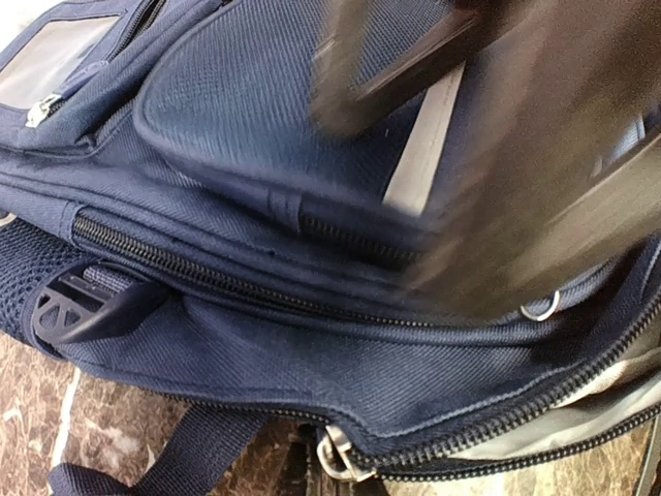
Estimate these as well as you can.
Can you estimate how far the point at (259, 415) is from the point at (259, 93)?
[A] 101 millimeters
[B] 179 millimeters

A

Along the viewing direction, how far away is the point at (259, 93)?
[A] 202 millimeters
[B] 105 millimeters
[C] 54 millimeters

B

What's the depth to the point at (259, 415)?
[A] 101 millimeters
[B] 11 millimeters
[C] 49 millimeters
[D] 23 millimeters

A

